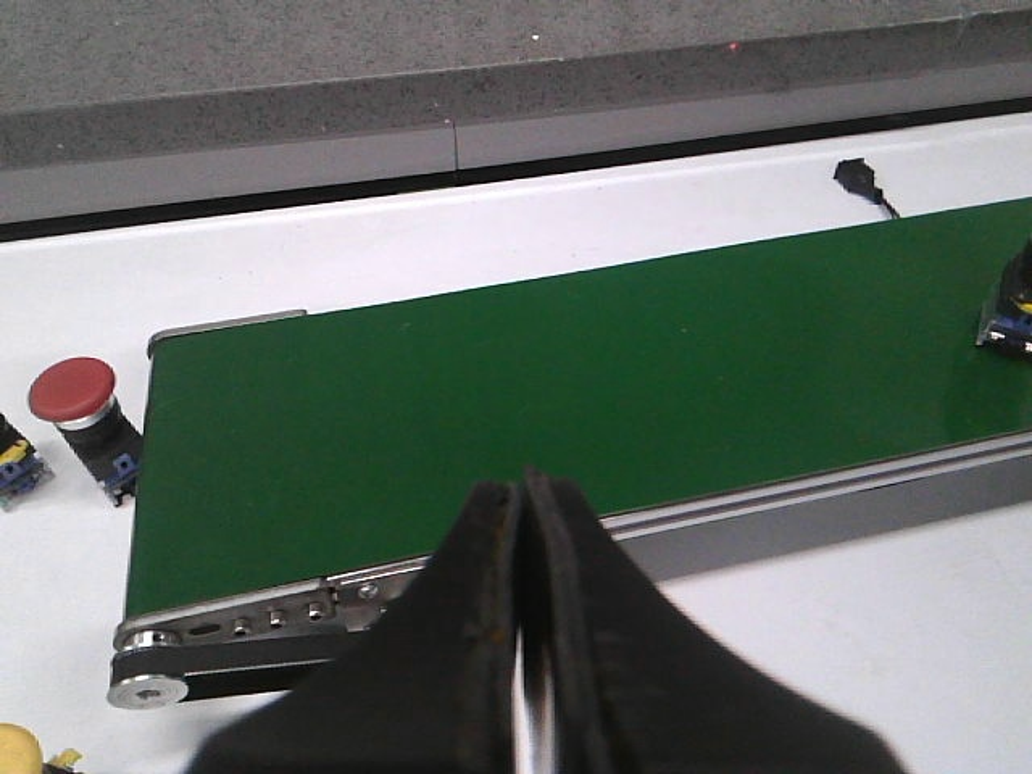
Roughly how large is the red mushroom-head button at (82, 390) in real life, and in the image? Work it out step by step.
Real size ~ 3.8 cm
Endpoints: (29, 390), (112, 390)
Apparent size = 112 - 29 = 83 px
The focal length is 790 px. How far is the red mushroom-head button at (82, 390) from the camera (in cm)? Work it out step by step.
Depth = focal length * real size / apparent size = 790 * 3.8 / 83 = 36.2 cm
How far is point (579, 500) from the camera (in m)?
0.105
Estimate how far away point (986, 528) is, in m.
0.403
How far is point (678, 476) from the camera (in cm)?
34.3
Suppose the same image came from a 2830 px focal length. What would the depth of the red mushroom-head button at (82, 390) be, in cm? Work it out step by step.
Depth = focal length * real size / apparent size = 2830 * 3.8 / 83 = 129.6 cm
